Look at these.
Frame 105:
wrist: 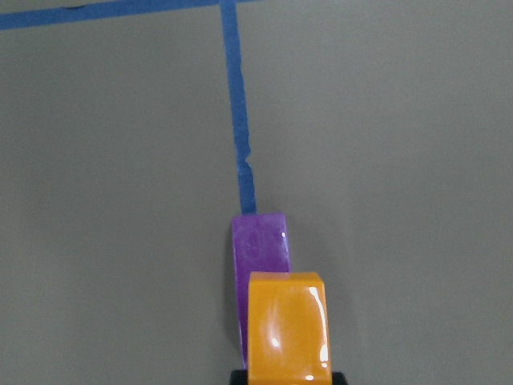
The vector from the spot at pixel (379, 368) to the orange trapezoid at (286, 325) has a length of 11.7cm.
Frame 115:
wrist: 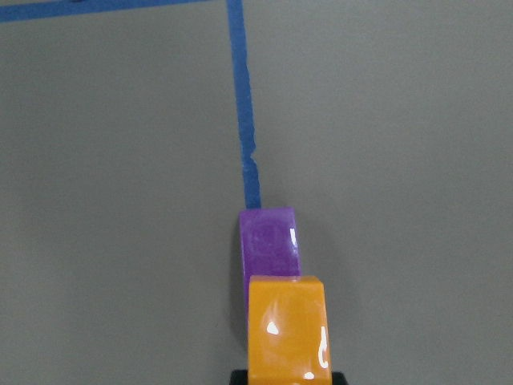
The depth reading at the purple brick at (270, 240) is 20.2cm.
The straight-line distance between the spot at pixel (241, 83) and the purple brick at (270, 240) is 9.8cm.
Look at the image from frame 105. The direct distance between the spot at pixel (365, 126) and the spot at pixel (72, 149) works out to 18.3cm.
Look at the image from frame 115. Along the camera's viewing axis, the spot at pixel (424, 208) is 22.8cm out.
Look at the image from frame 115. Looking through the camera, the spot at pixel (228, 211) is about 22.8cm away.
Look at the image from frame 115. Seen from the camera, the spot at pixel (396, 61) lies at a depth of 22.9cm.
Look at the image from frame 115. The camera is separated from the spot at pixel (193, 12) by 22.9cm.
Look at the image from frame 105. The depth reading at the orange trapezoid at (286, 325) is 15.0cm.
